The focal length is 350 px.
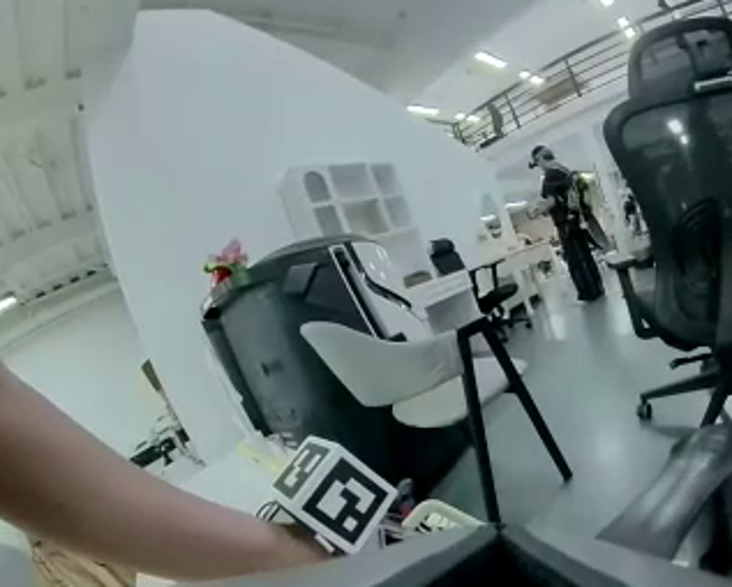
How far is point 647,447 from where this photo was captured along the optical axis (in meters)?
0.796

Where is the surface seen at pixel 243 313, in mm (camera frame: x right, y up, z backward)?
(-437, -62, -1304)

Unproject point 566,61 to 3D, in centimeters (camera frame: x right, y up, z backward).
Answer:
(289.5, 401.7, -468.7)

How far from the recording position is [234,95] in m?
2.743

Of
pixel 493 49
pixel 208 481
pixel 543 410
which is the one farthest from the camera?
pixel 493 49

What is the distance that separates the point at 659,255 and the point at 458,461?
3.752 ft

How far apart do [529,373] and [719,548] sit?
2.078 meters

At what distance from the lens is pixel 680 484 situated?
0.081 m

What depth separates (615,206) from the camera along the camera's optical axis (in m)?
4.117

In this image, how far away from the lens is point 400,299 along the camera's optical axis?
1.508 metres

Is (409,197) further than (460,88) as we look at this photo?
No

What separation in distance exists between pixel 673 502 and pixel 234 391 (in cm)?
158.9

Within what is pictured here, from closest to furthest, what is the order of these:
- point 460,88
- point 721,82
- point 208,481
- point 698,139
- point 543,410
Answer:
1. point 721,82
2. point 698,139
3. point 208,481
4. point 543,410
5. point 460,88

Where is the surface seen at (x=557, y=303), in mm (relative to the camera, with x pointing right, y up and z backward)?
(2019, -62, -3345)

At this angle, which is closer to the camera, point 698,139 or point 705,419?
point 698,139

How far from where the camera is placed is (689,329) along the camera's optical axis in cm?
60.4

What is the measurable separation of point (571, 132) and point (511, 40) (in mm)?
2178

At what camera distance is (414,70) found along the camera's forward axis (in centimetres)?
639.2

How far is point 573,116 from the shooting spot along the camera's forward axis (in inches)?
179.44

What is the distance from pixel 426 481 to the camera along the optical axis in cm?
122.0

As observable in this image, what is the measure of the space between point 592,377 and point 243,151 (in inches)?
110.58

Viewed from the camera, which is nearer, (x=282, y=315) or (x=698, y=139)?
(x=698, y=139)

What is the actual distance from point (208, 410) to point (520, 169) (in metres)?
5.810
